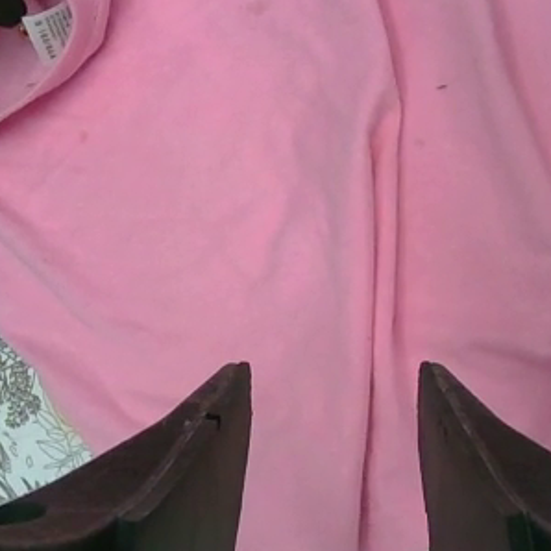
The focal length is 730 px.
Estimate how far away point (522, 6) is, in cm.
28.2
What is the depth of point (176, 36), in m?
0.326
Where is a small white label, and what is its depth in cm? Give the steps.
Location: (48, 28)
Edge pixels: (44, 11), (60, 57)
Size in pixels = √((60 − 44)² + (57 − 11)²) = 49 px
Actual size ≈ 2.1 cm
Distance = focal length × actual size / size in pixels = 730 × 2.1 / 49 = 31.3 cm
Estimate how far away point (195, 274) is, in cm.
32.0
